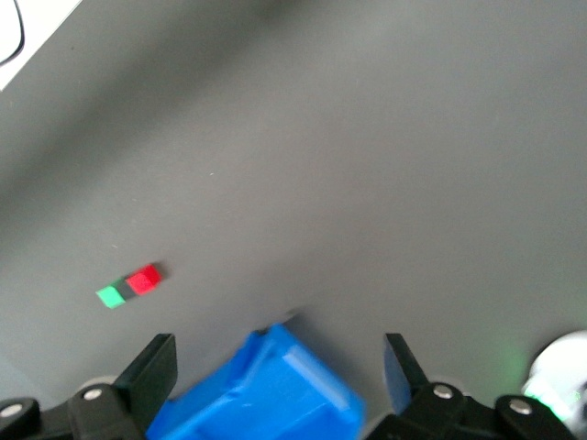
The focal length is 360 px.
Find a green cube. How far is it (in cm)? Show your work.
Pixel: (108, 293)
Edges: (104, 288), (117, 306)
Apparent size = sqrt((117 - 104)^2 + (306 - 288)^2) = 22 px
Real size: about 4.2 cm
Distance from the camera = focal length * real size / apparent size = 360 * 4.2 / 22 = 68.7 cm
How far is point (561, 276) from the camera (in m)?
0.610
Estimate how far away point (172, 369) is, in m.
0.149
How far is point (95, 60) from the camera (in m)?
0.534
